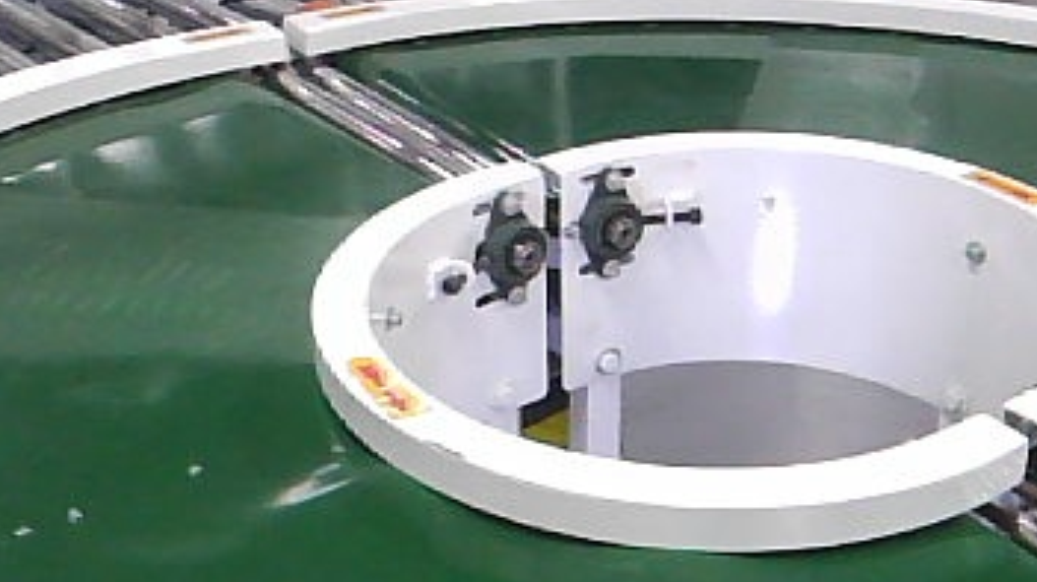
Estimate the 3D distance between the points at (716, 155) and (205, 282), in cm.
48.1
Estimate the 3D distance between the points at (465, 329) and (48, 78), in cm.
58.4
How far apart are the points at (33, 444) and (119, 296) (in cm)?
22.0
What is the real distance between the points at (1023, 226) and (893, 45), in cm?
62.6
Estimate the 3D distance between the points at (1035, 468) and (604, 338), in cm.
55.5
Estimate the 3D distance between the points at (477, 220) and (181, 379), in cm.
31.4
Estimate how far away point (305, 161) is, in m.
1.434
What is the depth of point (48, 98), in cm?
151.8
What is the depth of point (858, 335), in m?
1.390
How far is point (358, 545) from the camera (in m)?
0.867
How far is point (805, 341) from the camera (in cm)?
142.0
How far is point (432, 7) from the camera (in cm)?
177.6
